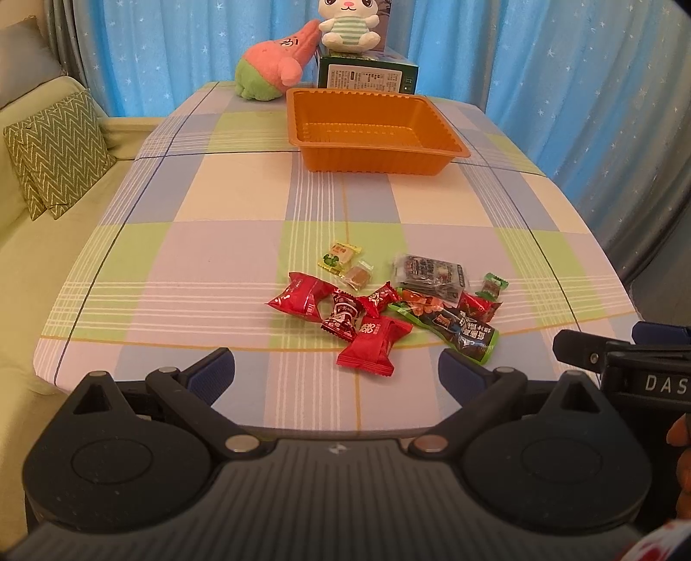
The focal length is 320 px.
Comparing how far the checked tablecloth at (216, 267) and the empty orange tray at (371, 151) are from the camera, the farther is the empty orange tray.
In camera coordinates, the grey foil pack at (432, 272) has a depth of 325 millimeters.
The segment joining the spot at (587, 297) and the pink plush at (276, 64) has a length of 706 millimeters.
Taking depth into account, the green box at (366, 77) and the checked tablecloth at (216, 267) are 485 millimeters apart.
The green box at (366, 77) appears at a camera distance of 556 millimeters.
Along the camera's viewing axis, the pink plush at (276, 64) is 566 millimeters out.
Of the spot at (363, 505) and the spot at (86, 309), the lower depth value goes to the spot at (363, 505).
